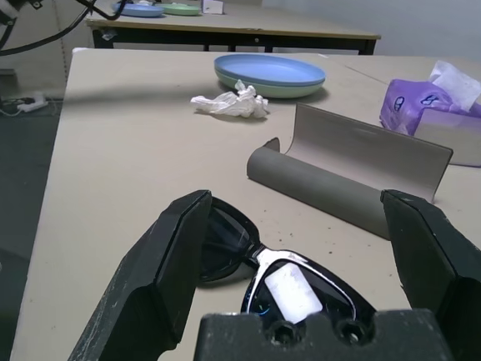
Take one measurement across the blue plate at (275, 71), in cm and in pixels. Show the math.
Physical size: about 18.3 cm
Edge pixels: (215, 60), (323, 80)
Apparent size = sqrt((323 - 215)^2 + (80 - 60)^2) = 110 px
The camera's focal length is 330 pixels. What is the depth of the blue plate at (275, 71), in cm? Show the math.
Distance from the camera = focal length * physical size / apparent size = 330 * 18.3 / 110 = 54.9 cm
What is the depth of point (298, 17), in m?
1.785
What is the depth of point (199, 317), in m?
0.169
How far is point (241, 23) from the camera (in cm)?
129.0
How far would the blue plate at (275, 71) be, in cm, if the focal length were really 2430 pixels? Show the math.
Distance from the camera = focal length * physical size / apparent size = 2430 * 18.3 / 110 = 404.3 cm
